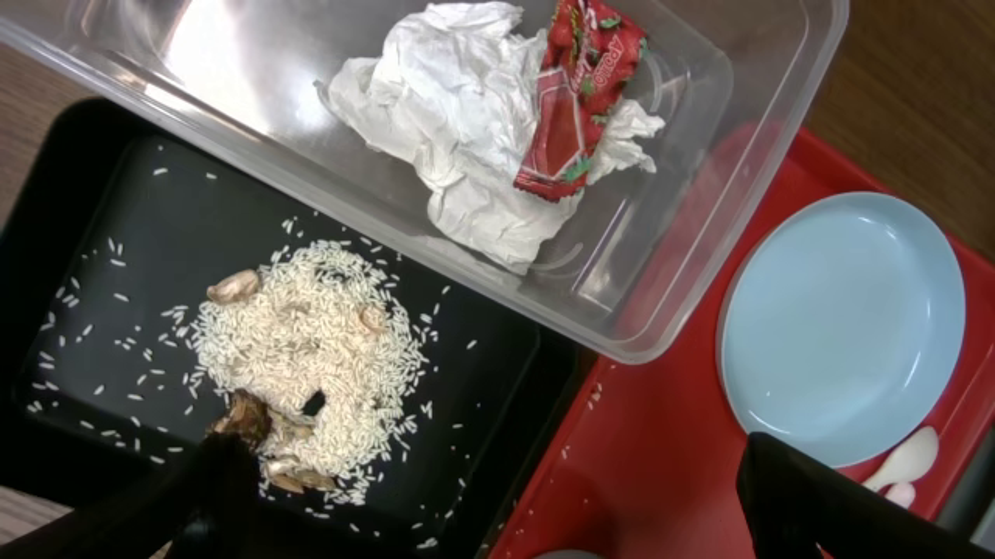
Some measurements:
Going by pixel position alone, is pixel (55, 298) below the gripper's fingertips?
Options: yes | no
no
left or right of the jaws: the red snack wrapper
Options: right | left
right
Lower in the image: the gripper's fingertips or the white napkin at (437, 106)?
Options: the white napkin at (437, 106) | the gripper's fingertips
the gripper's fingertips
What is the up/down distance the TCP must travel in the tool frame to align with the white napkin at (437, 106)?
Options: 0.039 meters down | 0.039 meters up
0.039 meters up
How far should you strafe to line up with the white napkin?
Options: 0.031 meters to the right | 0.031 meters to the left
0.031 meters to the left
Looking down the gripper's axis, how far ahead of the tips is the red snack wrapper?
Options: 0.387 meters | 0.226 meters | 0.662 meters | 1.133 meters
0.226 meters
